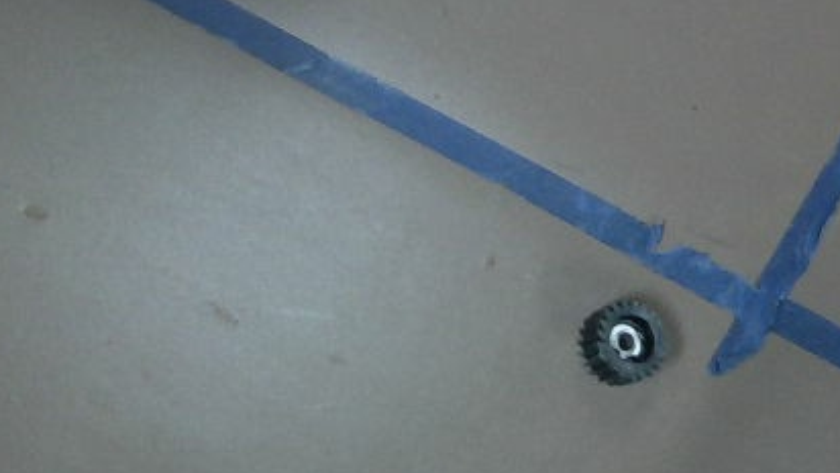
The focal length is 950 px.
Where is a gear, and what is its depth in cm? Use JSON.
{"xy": [624, 349], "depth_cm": 25.8}
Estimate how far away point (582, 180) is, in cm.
25.5
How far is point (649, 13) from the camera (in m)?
0.248
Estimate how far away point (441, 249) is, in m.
0.261
